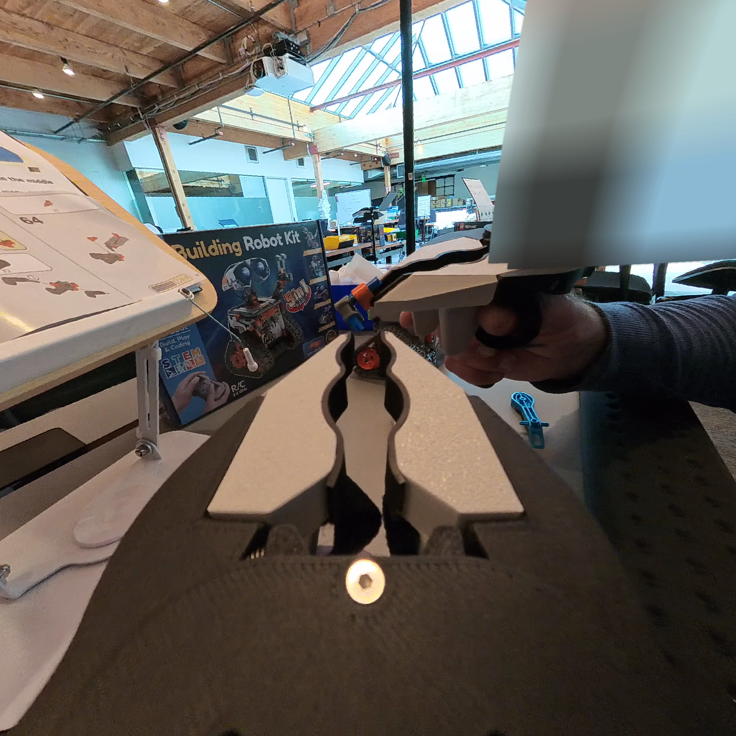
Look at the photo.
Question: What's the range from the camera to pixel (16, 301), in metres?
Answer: about 0.18 metres

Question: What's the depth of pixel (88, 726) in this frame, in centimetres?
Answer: about 4 centimetres

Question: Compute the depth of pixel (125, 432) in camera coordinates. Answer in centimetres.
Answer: about 40 centimetres

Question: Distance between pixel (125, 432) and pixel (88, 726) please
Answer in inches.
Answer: about 18 inches

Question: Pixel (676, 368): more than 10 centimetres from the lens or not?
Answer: yes

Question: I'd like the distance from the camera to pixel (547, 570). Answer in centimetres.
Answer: about 5 centimetres

